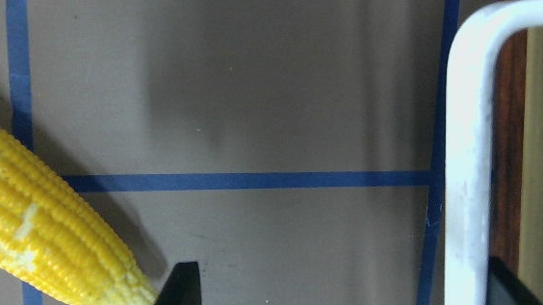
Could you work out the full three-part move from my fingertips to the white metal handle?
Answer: 1.4 in to the right, 3.2 in up, 1.5 in back
